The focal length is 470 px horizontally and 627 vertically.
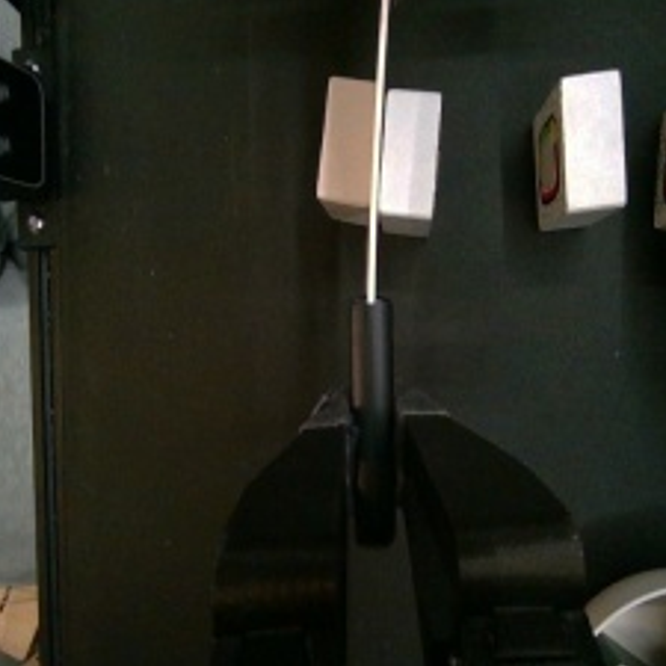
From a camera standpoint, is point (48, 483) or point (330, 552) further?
point (48, 483)

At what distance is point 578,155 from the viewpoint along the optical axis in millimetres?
196

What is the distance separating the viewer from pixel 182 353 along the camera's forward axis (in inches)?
10.42

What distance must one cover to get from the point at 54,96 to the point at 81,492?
176 mm

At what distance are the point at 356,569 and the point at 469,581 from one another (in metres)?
0.188

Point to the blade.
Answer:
(380, 119)

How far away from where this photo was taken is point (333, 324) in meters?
0.251

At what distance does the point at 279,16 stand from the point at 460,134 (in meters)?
0.111

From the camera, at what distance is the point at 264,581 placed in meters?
0.071

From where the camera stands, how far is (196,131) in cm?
26.6

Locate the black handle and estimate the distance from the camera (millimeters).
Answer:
[368, 368], 118 millimeters

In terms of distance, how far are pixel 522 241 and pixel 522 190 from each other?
19 millimetres

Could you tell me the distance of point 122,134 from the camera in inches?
10.79

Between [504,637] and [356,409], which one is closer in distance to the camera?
[504,637]

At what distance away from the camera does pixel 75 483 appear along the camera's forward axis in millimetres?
274

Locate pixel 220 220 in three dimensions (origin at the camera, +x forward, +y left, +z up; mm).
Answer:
(263, 62, 47)

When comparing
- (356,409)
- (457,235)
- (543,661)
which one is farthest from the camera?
(457,235)

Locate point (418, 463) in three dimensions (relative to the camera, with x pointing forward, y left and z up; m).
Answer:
(0.096, -0.018, -0.020)

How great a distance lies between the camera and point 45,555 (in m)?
0.273
